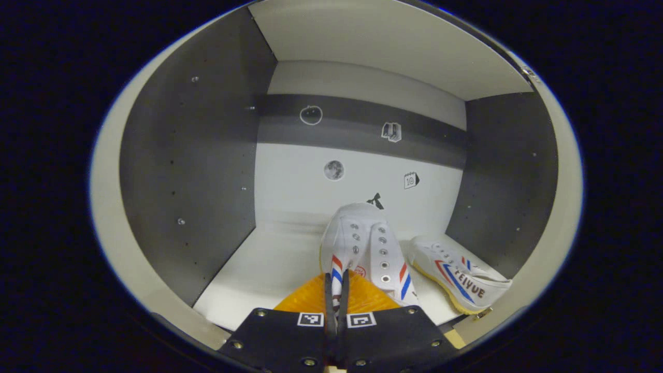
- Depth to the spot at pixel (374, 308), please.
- 6.6 cm.
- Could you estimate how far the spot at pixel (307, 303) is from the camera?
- 7.5 cm.
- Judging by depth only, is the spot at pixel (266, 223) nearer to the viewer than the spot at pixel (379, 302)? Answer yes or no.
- No.
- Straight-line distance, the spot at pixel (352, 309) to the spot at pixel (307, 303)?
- 2.7 cm.
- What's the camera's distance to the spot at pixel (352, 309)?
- 6.7 cm.
